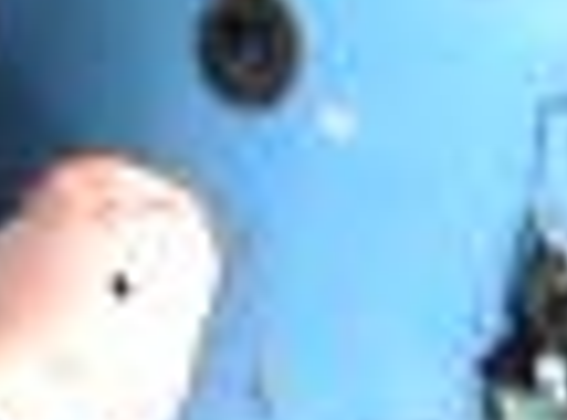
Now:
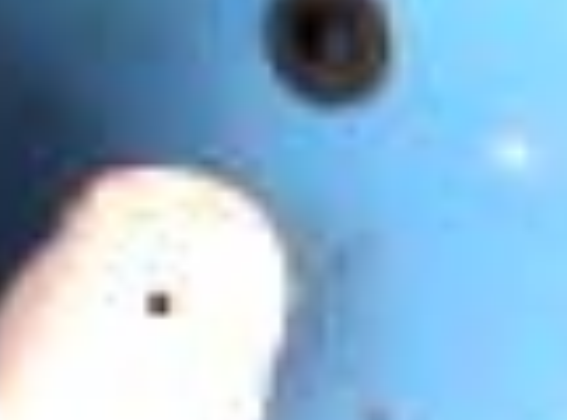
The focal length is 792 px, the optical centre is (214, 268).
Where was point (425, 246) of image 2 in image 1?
[307, 233]
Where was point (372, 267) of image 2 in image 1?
[265, 253]
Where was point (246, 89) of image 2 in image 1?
[176, 89]
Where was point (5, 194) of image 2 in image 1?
out of view
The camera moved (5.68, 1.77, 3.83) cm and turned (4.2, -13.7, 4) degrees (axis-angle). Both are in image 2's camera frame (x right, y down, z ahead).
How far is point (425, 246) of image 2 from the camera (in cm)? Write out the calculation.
Match in image 1: (307, 233)
Lens distortion: small
With the camera's turn undone = (307, 233) rotated by (-4.2, 13.7, -4) degrees = (507, 277)
Shift in x = 507 - 425 = 82 px
Pixels from centre = 507 - 214 = 293 px
Depth = (focal length * move right - pixels from centre * move ahead) / shift = (792 * 5.68 - 293 * 3.83) / 82 = (4498.56 - 1122.19) / 82 = 3376.37 / 82 = 41.2 cm
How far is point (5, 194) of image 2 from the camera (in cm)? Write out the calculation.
Match in image 1: out of view, so can't triangulate
Estimated depth ~ 33.7 cm
